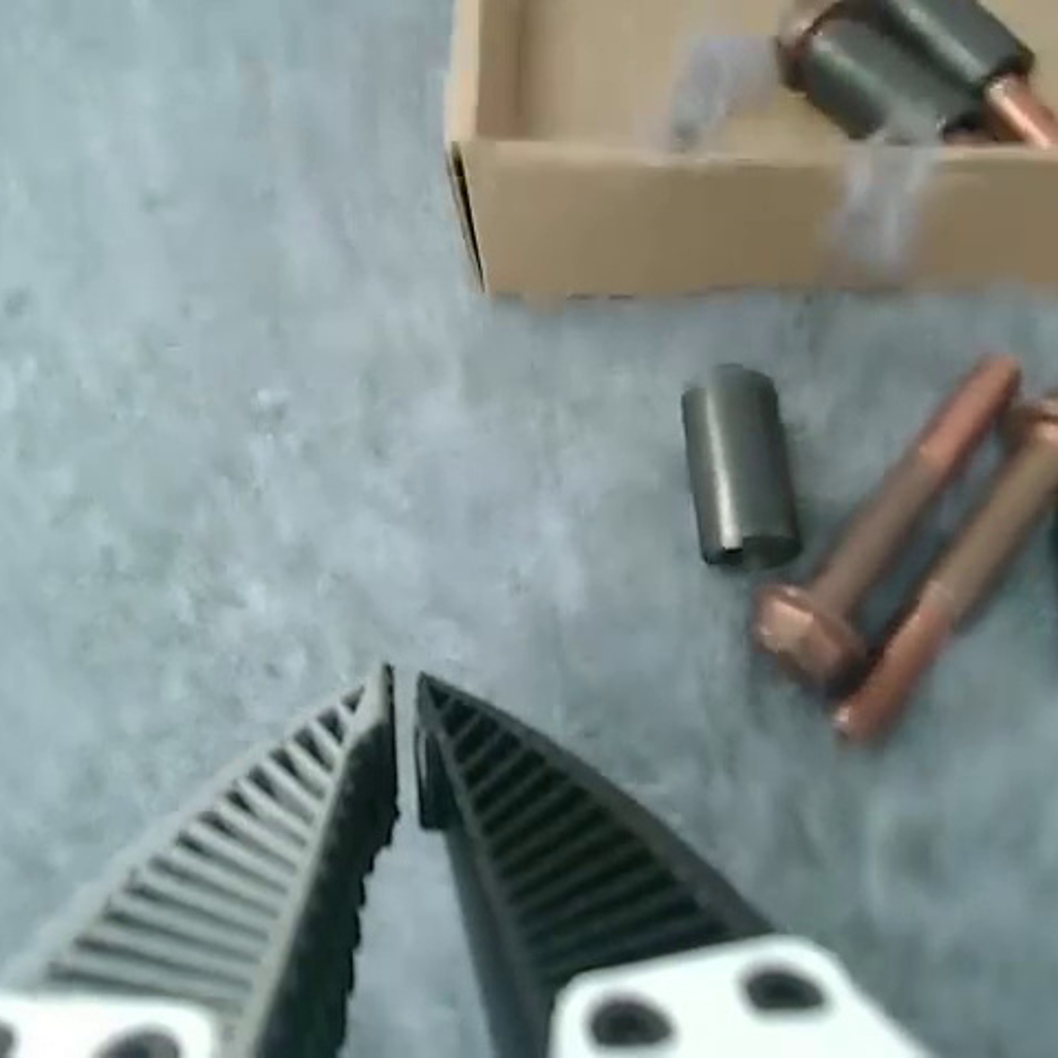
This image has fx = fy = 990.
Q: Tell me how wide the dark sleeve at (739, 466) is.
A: About 1.8cm
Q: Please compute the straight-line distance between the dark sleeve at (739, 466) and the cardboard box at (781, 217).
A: About 5.1cm
